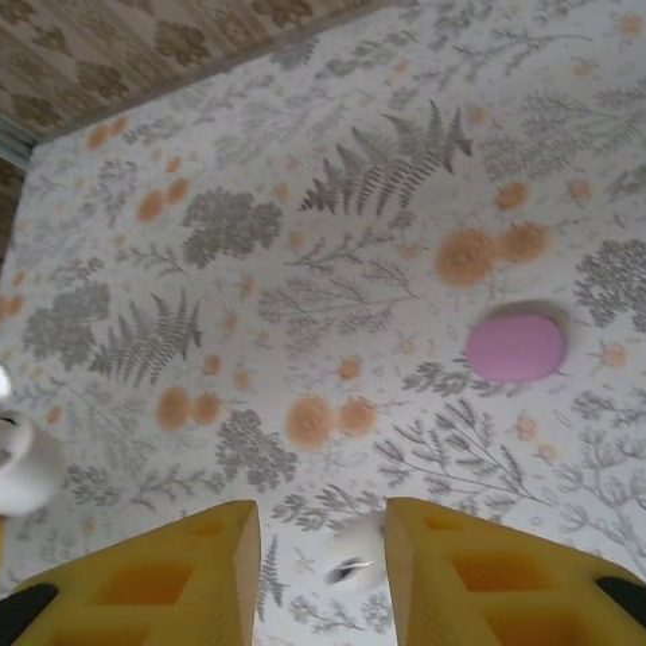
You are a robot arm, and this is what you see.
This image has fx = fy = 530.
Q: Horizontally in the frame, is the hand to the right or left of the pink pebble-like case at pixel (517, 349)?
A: left
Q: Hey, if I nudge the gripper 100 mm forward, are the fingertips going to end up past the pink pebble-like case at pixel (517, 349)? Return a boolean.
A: false
